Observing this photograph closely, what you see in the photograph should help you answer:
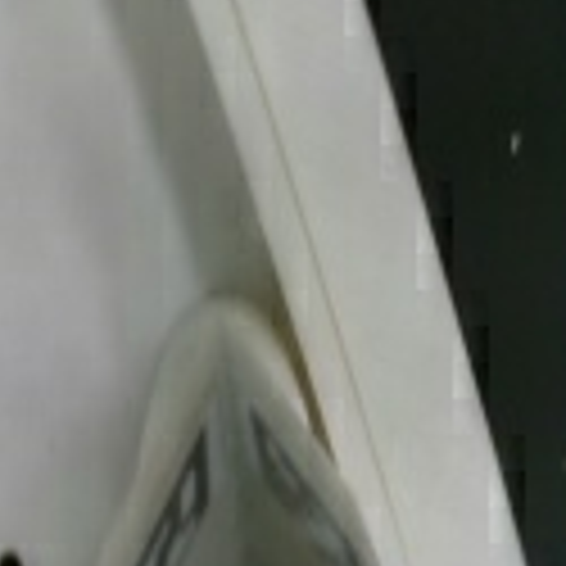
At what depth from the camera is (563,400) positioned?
166mm

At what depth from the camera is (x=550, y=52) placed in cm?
15.9

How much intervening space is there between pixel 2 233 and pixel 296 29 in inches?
2.60

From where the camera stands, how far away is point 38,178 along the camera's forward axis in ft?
0.48

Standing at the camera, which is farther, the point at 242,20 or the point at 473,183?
the point at 473,183

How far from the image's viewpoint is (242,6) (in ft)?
0.40

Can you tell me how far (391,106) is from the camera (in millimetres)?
126

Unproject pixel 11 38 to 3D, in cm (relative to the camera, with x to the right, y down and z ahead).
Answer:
(-5.4, -2.8, 14.2)

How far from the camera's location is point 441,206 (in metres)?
0.16

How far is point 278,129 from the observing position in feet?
0.41

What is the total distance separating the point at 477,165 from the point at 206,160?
60mm

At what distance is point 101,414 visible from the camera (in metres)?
0.15

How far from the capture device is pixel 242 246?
0.15 meters

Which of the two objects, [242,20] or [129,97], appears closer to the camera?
[242,20]

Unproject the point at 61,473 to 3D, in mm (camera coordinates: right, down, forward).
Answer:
(-46, 22, 150)

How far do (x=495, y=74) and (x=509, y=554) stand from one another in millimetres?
59

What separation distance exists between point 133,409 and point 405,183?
6.3 centimetres

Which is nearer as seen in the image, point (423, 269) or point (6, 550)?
point (423, 269)

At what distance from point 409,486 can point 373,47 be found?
46 millimetres

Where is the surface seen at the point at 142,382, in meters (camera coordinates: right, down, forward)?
(-0.030, 0.012, 0.151)

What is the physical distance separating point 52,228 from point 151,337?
2.4 centimetres
